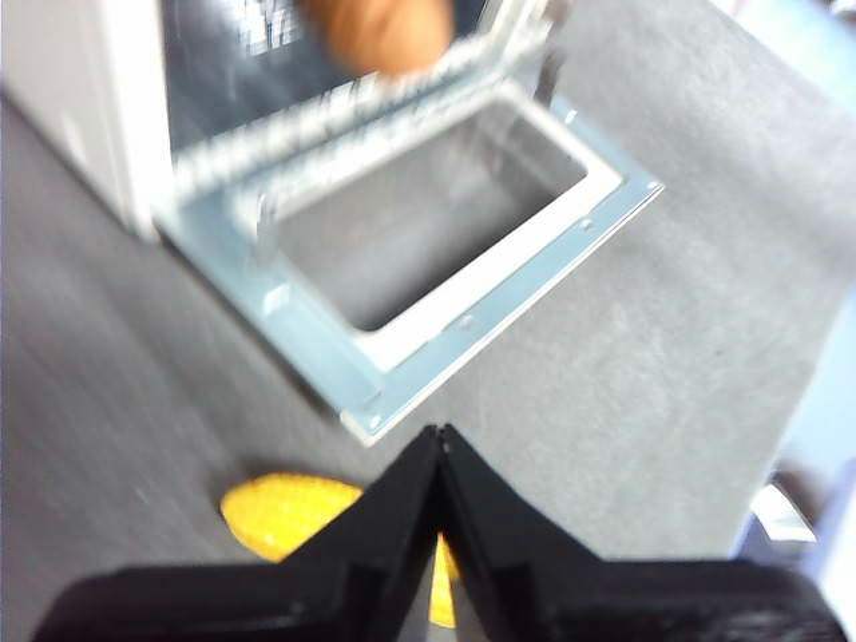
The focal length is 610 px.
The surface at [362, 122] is 4 centimeters above the table.
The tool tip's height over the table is 19 centimeters.
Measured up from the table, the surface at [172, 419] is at 0 centimeters.
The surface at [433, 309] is 5 centimeters above the table.
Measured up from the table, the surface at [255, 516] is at 3 centimeters.
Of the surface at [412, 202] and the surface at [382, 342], the surface at [382, 342] is higher.
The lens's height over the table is 30 centimeters.
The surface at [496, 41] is 5 centimeters above the table.
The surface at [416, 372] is 5 centimeters above the table.
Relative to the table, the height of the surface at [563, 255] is 5 centimeters.
